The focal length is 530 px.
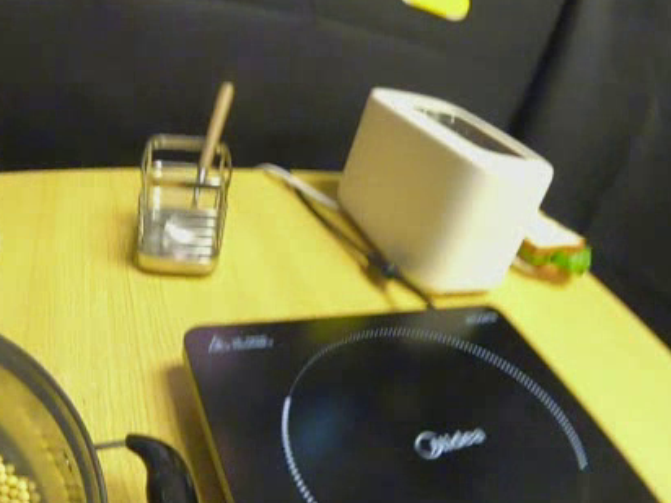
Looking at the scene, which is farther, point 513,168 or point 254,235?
point 254,235

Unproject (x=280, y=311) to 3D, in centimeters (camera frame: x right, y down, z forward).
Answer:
(-4.5, 5.7, 43.2)

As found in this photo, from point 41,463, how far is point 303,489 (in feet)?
0.44

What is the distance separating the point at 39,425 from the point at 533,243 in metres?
0.51

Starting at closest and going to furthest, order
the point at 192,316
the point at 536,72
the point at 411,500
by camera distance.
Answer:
the point at 411,500, the point at 192,316, the point at 536,72

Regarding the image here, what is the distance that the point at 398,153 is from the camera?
50.7 centimetres

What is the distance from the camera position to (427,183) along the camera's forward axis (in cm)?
46.7

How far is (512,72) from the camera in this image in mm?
889

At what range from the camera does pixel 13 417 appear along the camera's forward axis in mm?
224

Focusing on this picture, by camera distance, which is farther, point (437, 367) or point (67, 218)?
point (67, 218)

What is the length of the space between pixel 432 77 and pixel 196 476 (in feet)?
2.56

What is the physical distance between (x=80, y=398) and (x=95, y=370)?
29 millimetres

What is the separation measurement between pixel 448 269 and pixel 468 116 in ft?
0.76

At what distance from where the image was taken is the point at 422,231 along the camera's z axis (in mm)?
476

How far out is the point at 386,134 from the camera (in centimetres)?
52.3

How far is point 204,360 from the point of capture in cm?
28.8

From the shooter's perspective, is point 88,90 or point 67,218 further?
point 88,90

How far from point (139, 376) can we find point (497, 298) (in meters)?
0.35

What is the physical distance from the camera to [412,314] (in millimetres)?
376

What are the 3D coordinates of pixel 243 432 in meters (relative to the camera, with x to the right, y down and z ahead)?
(-0.046, 0.105, 0.249)

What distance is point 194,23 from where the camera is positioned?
62.0 centimetres

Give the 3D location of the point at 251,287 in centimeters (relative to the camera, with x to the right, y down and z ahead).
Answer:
(-7.4, 3.5, 45.5)

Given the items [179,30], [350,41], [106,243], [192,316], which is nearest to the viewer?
[192,316]
